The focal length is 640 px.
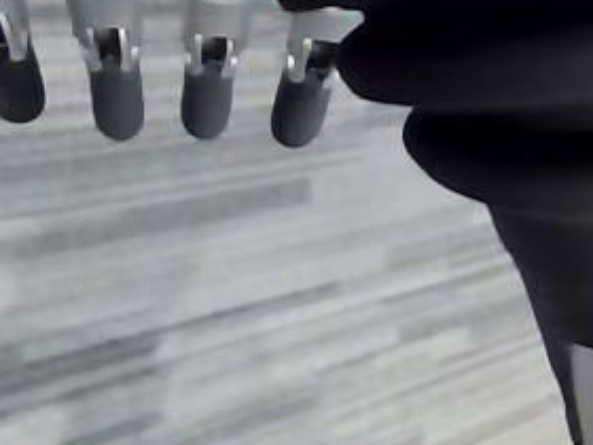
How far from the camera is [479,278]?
964 millimetres

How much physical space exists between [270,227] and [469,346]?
375mm

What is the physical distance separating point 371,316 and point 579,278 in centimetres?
78.2

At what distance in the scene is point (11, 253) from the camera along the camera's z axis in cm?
59.0

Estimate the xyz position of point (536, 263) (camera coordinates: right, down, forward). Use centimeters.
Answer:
(2.9, 0.5, 8.5)

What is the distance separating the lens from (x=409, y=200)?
0.89 m

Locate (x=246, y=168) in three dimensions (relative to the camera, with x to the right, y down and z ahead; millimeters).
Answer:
(-59, -62, 742)

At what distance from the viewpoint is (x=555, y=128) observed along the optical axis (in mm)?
73

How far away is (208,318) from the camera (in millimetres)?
716

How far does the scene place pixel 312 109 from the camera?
0.17 m

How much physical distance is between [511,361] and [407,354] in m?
0.20

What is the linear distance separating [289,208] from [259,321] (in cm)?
13.8

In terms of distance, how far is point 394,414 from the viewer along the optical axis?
87.8 centimetres

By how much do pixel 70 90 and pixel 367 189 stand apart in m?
0.39

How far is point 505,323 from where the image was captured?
996mm

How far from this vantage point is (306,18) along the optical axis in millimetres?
143

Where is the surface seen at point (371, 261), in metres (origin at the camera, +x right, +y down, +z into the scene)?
(0.093, 0.051, 0.850)

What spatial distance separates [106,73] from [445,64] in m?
0.10
